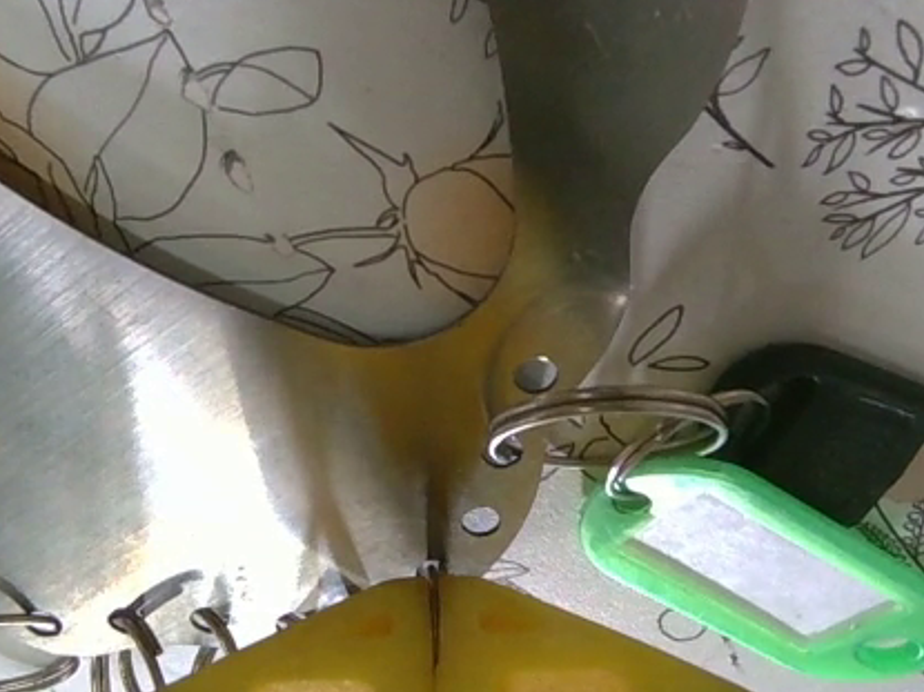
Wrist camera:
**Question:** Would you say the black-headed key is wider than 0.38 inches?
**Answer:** yes

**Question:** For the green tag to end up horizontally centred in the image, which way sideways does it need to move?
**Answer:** left

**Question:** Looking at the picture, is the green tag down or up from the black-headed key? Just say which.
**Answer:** down

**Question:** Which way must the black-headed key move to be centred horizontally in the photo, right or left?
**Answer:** left

